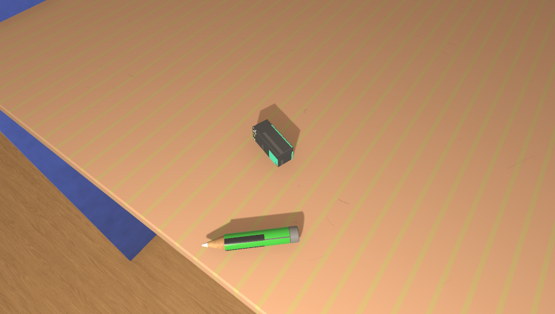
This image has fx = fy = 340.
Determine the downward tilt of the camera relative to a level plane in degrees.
54
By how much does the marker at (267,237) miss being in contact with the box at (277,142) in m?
0.08
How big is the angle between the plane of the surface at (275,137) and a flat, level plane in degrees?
0
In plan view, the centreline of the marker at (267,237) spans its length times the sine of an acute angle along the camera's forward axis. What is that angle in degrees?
7
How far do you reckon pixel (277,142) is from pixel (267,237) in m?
0.12
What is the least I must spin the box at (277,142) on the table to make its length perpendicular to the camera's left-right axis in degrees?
36
